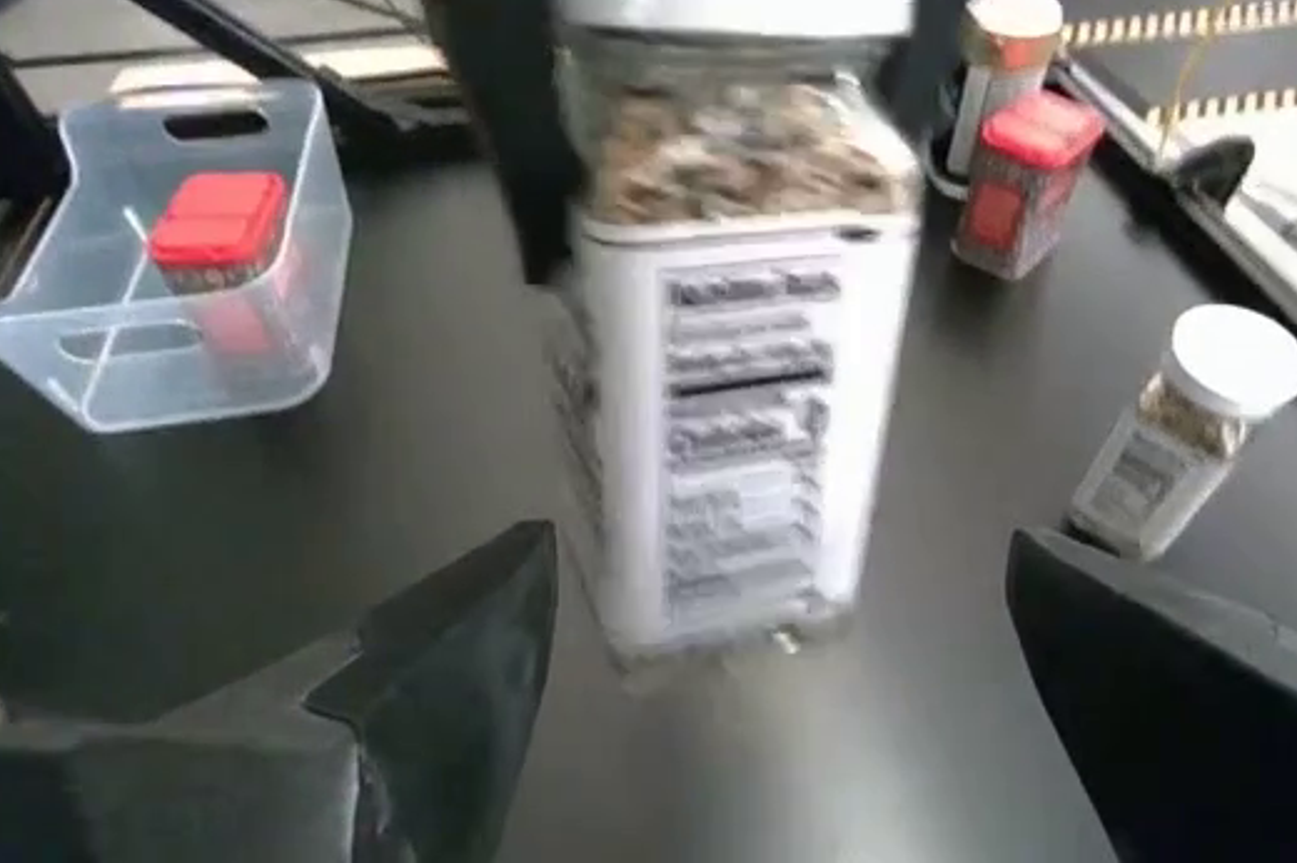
For someone being photographed and looking back at this camera, is the red-lidded spice box at (1041,130) on their right or left?
Answer:
Left
If the picture stays fixed, which way must the frame move to put the red-lidded spice box at (1041,130) in the centre, left or right?
Answer:
Right
